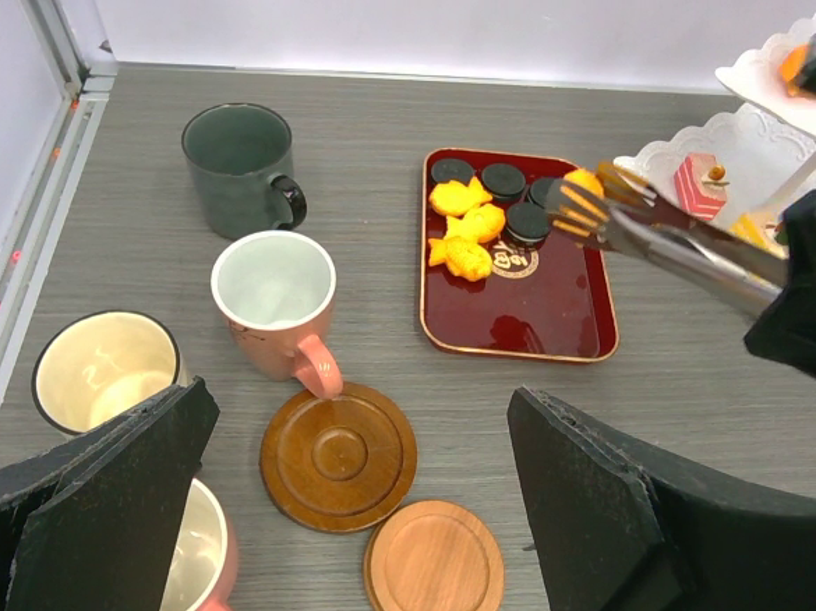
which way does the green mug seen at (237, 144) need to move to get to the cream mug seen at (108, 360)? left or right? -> left
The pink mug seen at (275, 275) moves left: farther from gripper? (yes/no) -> Yes
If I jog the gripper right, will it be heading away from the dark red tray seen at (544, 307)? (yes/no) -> No
